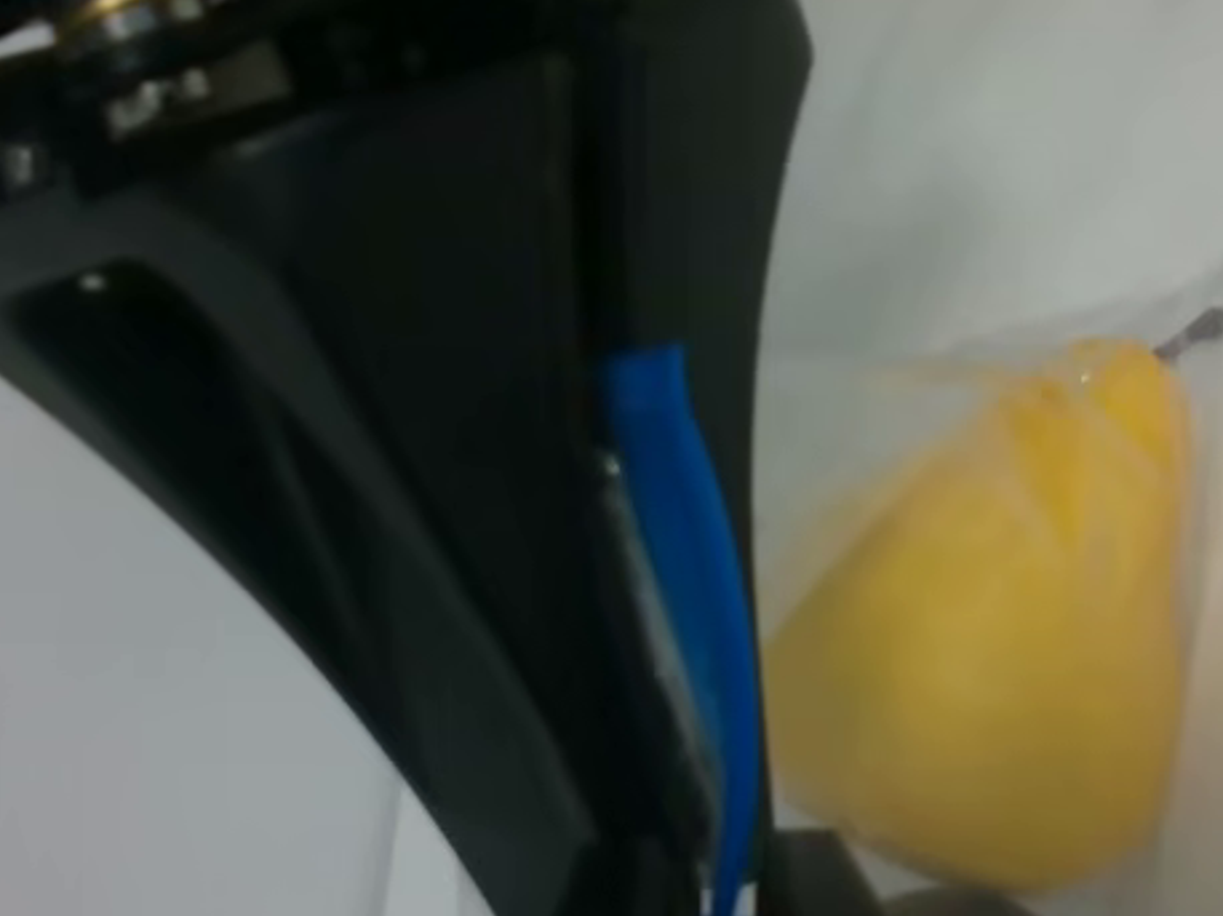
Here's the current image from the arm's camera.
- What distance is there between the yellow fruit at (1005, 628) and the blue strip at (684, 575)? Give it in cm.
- 12.0 centimeters
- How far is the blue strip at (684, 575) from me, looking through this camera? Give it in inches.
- 4.7 inches
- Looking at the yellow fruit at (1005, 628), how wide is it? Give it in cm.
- 5.8 centimeters
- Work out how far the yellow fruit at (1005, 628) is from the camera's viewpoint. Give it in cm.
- 22.8 centimeters
